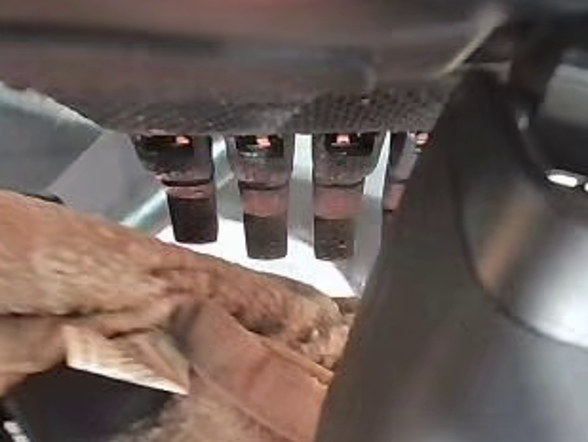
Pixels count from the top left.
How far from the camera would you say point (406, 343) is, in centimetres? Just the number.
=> 7.7
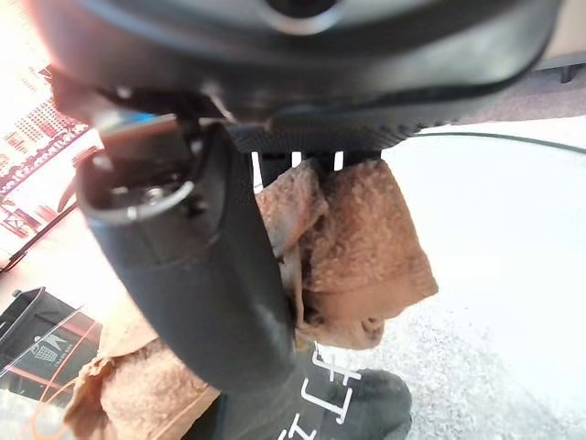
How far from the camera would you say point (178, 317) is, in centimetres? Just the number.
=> 6.3
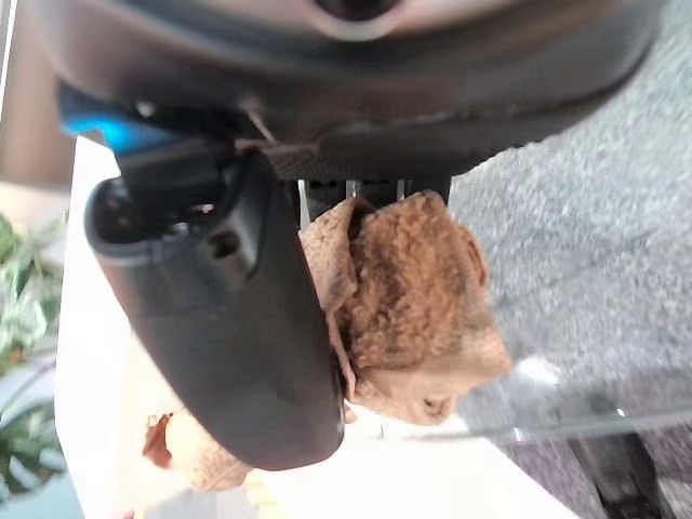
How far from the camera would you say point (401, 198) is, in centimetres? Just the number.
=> 8.1
